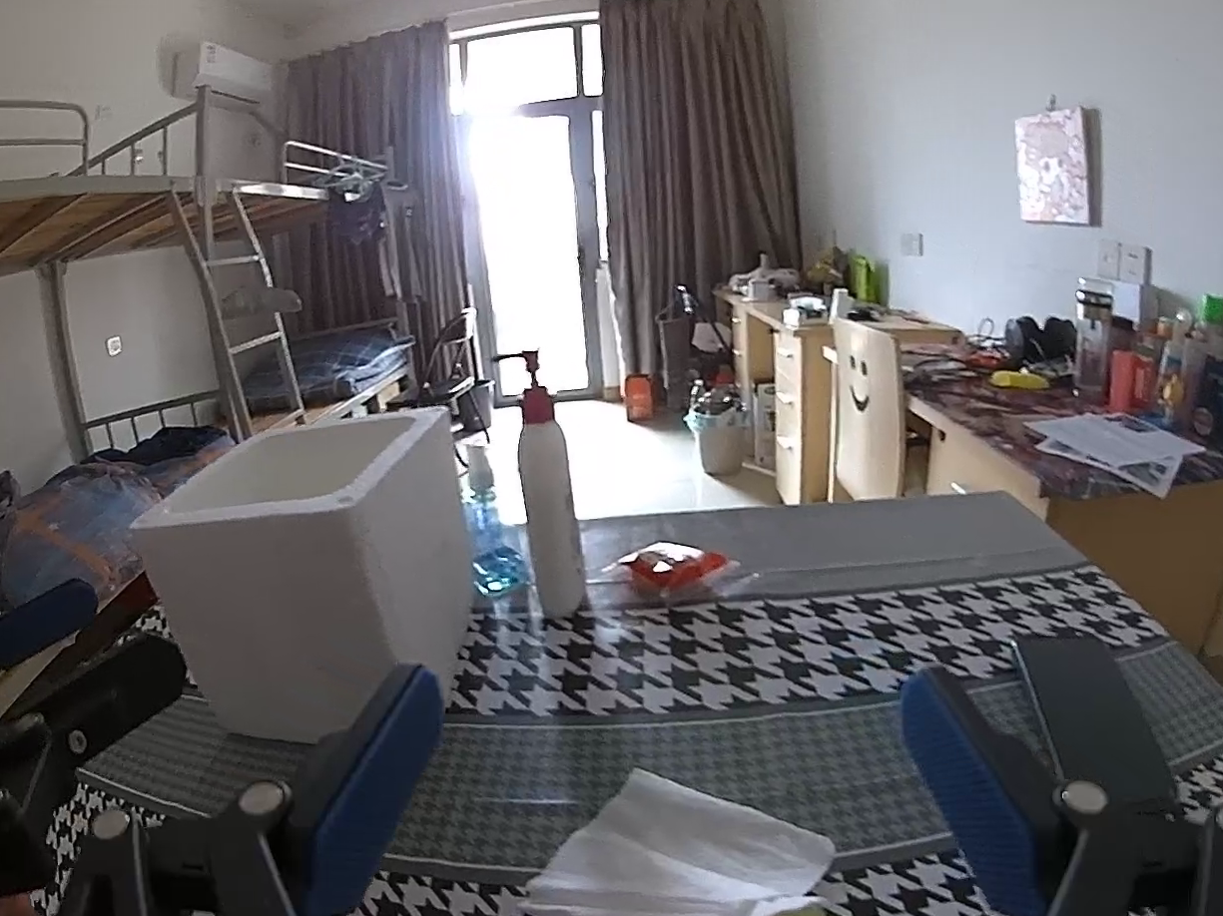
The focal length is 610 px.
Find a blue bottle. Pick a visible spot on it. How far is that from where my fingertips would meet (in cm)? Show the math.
Where the fingertips would meet: at (673, 671), depth ≈ 12.9 cm
Blue bottle: at (499, 567), depth ≈ 46.6 cm
Forward = object depth - fingertip depth = 46.6 - 12.9 = 33.7 cm
Right of the fingertips ≈ -13.3 cm
Down from the fingertips ≈ 1.4 cm
Distance = sqrt(forward^2 + right^2 + down^2) = sqrt(33.7^2 + (-13.3)^2 + 1.4^2) = 36.3 cm
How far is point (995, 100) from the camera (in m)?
1.257
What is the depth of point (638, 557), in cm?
48.2
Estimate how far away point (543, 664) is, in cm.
39.3
